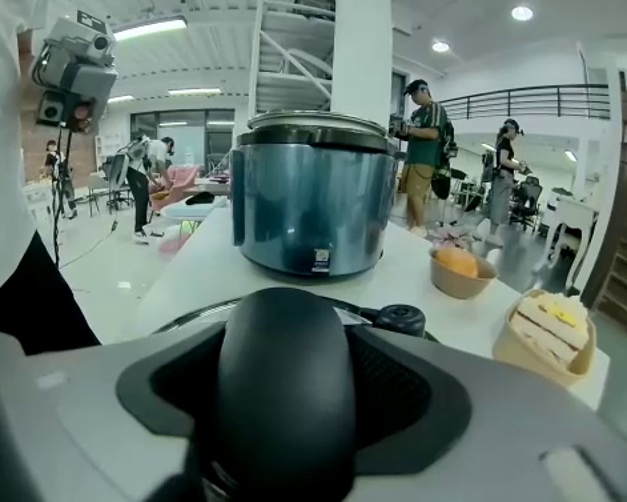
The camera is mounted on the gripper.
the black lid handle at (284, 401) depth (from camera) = 8 cm
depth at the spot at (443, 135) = 168 cm
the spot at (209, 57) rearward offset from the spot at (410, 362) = 234 cm
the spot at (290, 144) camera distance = 20 cm
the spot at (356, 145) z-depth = 20 cm
